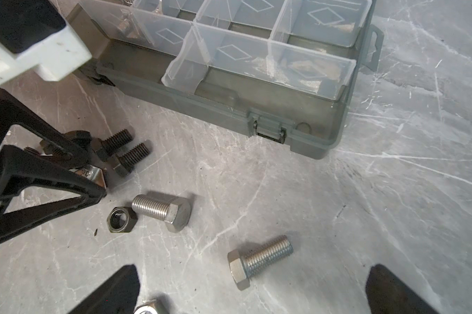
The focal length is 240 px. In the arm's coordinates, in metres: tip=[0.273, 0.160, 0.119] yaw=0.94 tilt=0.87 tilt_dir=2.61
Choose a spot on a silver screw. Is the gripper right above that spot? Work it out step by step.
Silver screw: pixel (260, 258)
Spot straight below the gripper: (264, 262)
Offset right in the picture ≈ -0.002 m
Offset up in the picture ≈ 0.003 m
Picture right, in the arm's axes = (cos(yaw), sin(yaw)) = (cos(0.94), sin(0.94)) = (0.590, 0.808)
Picture up, in the arm's axes = (-sin(yaw), cos(yaw)) = (-0.808, 0.590)
Move = offset right × picture right + offset up × picture up = -0.002 × (0.590, 0.808) + 0.003 × (-0.808, 0.590) = (-0.004, 0.000) m
New position = tip + move = (0.273, 0.160) + (-0.004, 0.000) = (0.269, 0.160) m
Distance to move = √((-0.004)² + 0.000²) = 0.004 m
Lined up (within 0.02 m)? 0.004 < 0.02, so yes
